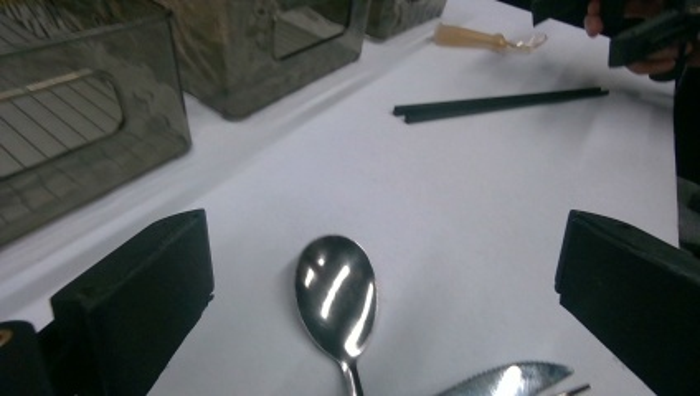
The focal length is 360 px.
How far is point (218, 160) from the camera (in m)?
0.205
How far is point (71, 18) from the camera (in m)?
0.217
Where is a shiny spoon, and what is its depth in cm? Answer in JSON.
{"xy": [334, 281], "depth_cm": 15.1}
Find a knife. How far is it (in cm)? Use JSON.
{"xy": [520, 378], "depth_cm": 14.4}
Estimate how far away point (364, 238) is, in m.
0.184
